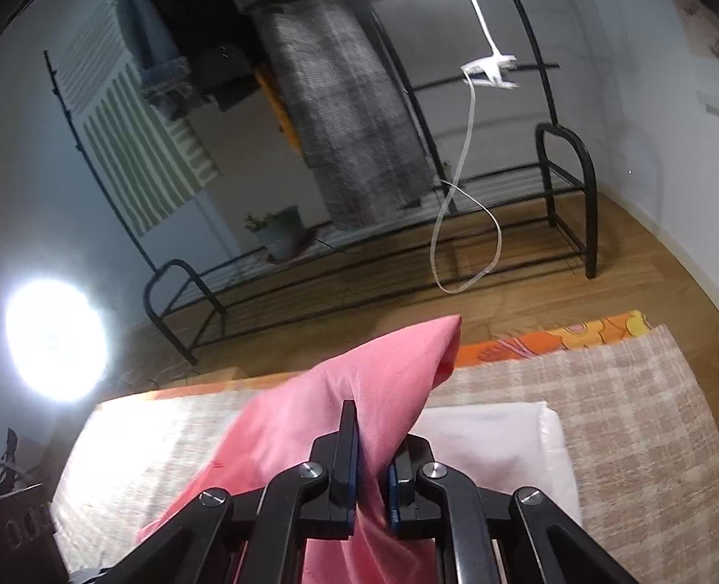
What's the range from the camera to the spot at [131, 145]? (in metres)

approximately 0.692m

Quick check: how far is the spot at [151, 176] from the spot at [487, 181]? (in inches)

approximately 38.6in

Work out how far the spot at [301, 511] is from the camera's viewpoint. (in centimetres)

approximately 6.2cm

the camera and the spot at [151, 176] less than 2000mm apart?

yes

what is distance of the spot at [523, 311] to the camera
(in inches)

approximately 26.9in

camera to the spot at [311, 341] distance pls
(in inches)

approximately 35.7in

